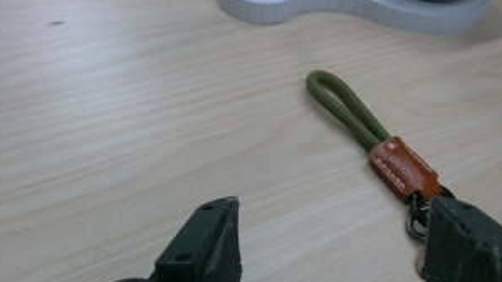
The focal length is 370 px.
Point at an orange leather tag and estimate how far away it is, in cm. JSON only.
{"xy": [408, 175], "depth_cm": 18.7}
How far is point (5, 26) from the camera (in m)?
0.215
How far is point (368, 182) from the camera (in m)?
0.196
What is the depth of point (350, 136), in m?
0.212
